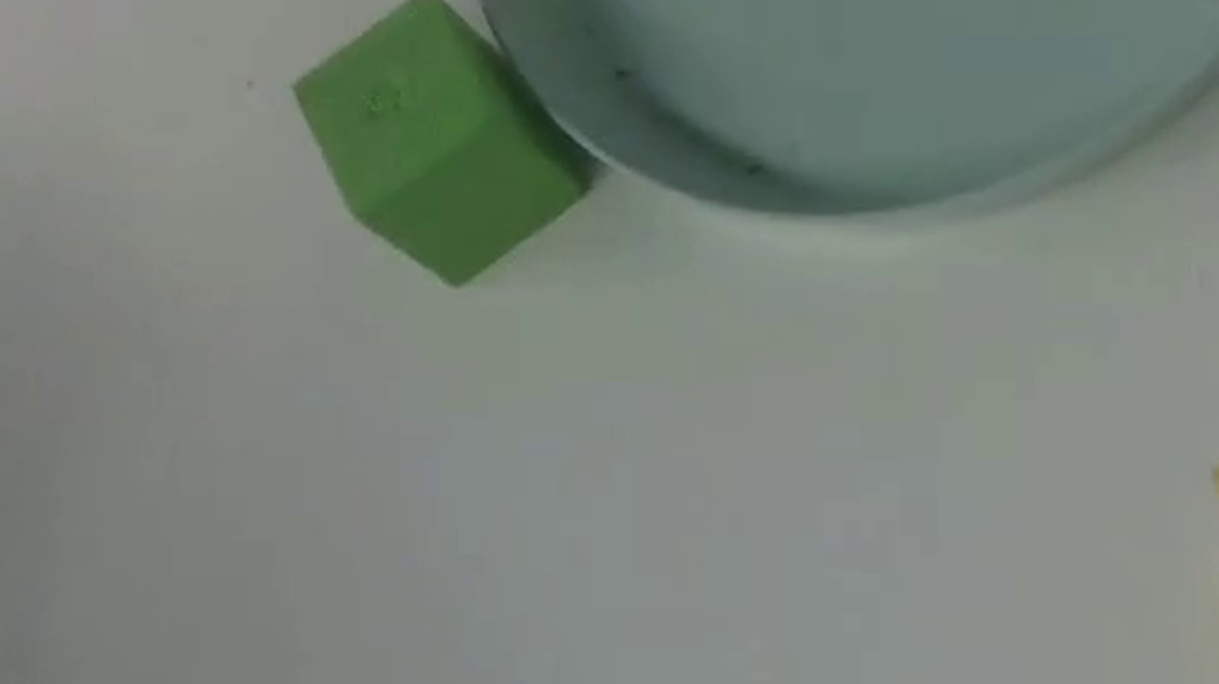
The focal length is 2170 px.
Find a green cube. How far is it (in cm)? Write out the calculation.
Pixel: (449, 154)
Edge pixels: (357, 36), (513, 246)
Size in the image = √((513 − 357)² + (246 − 36)²) = 262 px
Real size ≈ 4.8 cm
Depth = focal length × real size / size in the image = 2170 × 4.8 / 262 = 39.8 cm
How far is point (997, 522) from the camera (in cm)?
38.3
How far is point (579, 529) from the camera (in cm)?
41.3
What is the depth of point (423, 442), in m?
0.431
